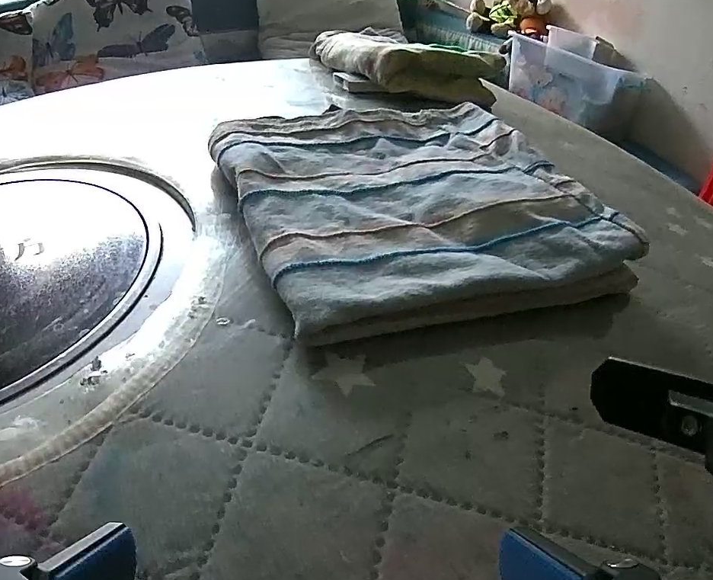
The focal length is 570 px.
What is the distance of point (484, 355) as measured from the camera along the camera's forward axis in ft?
0.787

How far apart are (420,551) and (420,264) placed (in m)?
0.133

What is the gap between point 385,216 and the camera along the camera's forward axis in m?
0.292

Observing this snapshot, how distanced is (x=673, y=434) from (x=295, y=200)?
215 mm

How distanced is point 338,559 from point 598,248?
0.695 ft

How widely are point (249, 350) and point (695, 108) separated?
6.115 ft

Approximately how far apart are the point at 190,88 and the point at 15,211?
10.79 inches

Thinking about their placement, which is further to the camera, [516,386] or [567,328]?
[567,328]

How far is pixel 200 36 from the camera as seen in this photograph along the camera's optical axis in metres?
1.877

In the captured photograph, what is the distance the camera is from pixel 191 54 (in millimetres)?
1776

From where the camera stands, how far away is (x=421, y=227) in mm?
284

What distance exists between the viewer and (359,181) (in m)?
0.319

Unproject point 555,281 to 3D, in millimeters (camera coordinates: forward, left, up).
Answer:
(265, -97, 7)

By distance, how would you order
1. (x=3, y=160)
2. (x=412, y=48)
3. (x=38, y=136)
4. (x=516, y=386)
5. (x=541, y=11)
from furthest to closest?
1. (x=541, y=11)
2. (x=412, y=48)
3. (x=38, y=136)
4. (x=3, y=160)
5. (x=516, y=386)

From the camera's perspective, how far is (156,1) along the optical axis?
5.461 ft

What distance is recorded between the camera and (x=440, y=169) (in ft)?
1.080

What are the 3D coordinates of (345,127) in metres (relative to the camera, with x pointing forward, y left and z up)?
(0.372, 0.006, 0.110)

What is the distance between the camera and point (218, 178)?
350 millimetres

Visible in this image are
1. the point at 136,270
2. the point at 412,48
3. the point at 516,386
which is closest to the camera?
the point at 516,386

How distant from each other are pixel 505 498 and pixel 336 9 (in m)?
2.153

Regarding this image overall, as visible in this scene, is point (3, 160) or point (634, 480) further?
point (3, 160)

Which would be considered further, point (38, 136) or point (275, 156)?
point (38, 136)

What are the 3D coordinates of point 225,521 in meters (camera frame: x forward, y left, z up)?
(0.156, 0.039, -0.068)
